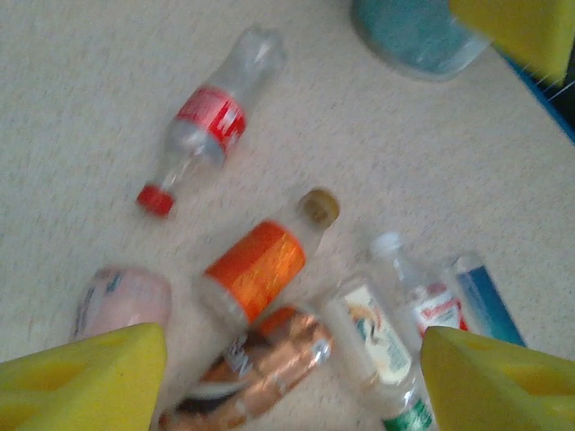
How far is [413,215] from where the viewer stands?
1.380 feet

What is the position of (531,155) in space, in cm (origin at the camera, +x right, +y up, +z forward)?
(37.5, 9.1, 53.2)

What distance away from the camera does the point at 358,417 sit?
0.310 meters

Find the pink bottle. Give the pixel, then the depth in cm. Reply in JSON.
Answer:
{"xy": [122, 301], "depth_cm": 23.7}

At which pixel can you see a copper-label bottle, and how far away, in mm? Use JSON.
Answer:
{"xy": [269, 358], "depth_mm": 255}

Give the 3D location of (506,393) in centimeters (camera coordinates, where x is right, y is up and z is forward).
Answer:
(3.7, -3.0, 5.8)

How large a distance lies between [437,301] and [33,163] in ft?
1.275

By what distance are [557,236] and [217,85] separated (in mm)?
486

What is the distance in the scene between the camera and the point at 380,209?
0.410m

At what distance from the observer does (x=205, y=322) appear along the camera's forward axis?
0.307 m

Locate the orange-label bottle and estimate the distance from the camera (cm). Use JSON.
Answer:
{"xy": [260, 269], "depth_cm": 27.6}

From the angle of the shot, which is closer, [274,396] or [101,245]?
[274,396]

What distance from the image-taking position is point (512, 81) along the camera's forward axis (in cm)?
60.2

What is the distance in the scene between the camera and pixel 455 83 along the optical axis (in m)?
0.553

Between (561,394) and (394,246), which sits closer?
(561,394)

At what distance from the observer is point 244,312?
0.862 feet

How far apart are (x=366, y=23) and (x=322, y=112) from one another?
179mm

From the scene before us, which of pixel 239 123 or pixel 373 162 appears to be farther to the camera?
pixel 373 162

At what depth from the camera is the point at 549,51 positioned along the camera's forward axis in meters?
0.083

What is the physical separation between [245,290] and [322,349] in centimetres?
7.4
